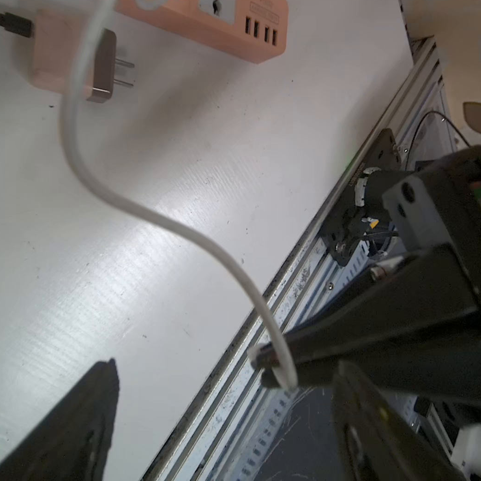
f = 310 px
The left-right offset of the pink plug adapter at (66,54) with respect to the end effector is nine centimetres to the left.
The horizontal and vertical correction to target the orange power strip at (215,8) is one centimetre to the left and eleven centimetres up.
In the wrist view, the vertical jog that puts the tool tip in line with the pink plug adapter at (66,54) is eight centimetres up.
